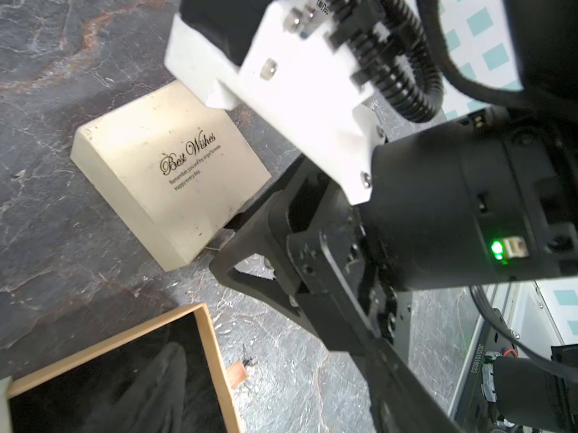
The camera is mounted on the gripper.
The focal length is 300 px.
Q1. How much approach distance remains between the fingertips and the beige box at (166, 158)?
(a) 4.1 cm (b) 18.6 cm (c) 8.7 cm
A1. c

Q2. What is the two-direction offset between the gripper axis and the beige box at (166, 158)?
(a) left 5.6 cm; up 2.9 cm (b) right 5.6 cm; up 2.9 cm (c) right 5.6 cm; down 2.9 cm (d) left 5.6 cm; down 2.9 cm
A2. a

